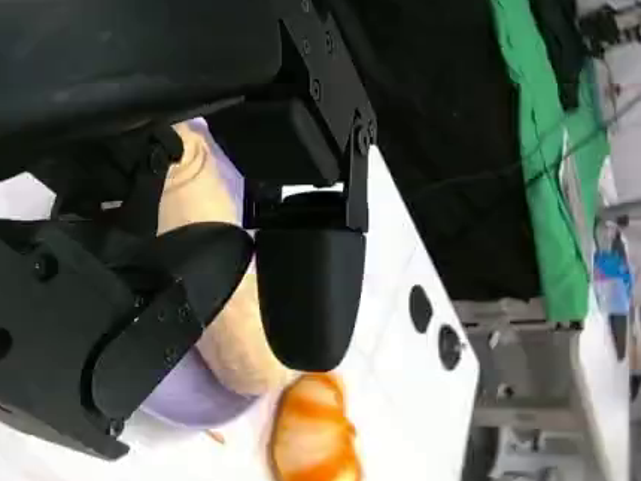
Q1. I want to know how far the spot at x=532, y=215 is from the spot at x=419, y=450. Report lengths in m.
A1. About 0.496 m

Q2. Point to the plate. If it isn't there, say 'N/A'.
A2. x=196, y=398

